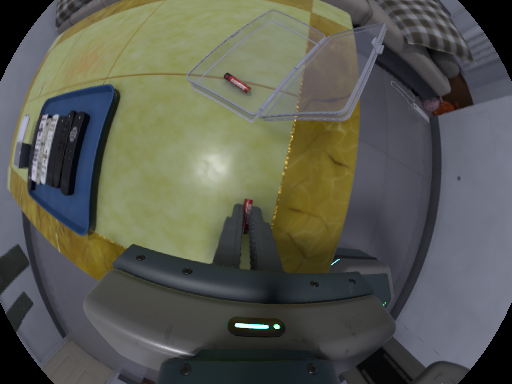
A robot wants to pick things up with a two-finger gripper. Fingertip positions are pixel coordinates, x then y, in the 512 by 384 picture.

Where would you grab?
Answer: [[278, 74], [304, 80]]

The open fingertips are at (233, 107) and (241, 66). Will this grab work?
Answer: No

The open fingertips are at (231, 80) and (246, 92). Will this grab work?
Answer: No

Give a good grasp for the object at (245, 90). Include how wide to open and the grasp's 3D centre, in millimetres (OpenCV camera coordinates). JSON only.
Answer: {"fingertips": [[229, 92], [245, 79]], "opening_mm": 32, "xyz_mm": [-25, -148, 200]}

